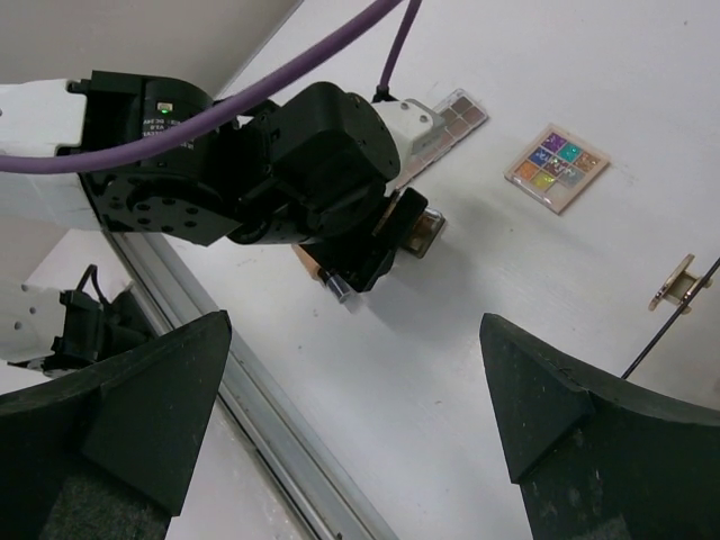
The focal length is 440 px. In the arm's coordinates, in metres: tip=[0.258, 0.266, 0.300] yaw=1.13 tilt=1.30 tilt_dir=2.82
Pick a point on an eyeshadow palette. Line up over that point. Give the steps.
Eyeshadow palette: at (558, 165)
Where the gripper would land: (489, 404)
Gap right in the image ≈ 0.090 m
Gap up in the image ≈ 0.219 m
Image right, in the arm's axes = (cos(yaw), sin(yaw)) = (cos(1.13), sin(1.13)) = (0.427, 0.904)
Image up, in the arm's axes = (-sin(yaw), cos(yaw)) = (-0.904, 0.427)
Move = gap right · image right + gap up · image up = 0.090 · (0.427, 0.904) + 0.219 · (-0.904, 0.427) = (-0.160, 0.175) m
New position = tip + move = (0.258, 0.266) + (-0.160, 0.175) = (0.098, 0.441) m
Distance to move = √((-0.160)² + 0.175²) = 0.237 m
Already lined up (within 0.02 m)? 0.237 ≥ 0.02, so no
